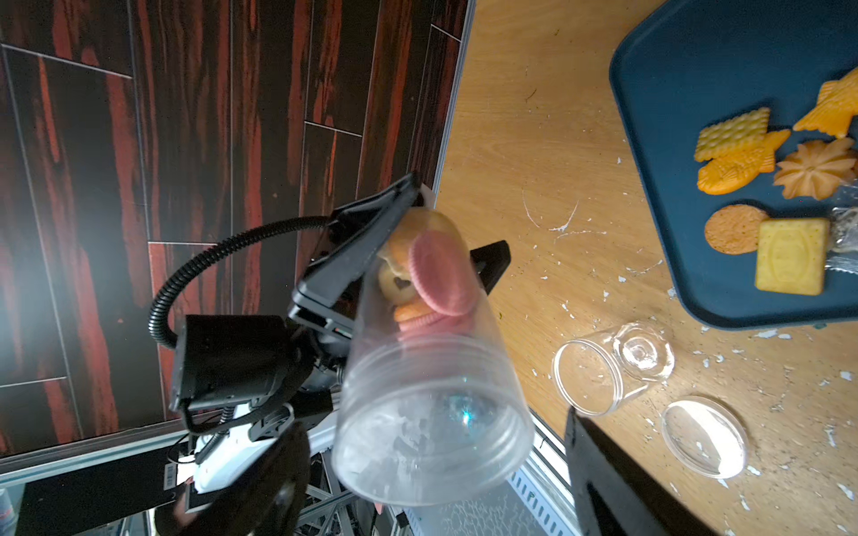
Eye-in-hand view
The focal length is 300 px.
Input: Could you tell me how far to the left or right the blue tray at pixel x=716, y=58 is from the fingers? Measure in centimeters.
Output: 26 centimetres to the right to line up with the blue tray at pixel x=716, y=58.
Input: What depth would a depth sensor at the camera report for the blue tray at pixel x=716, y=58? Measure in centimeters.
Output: 28 centimetres from the camera.
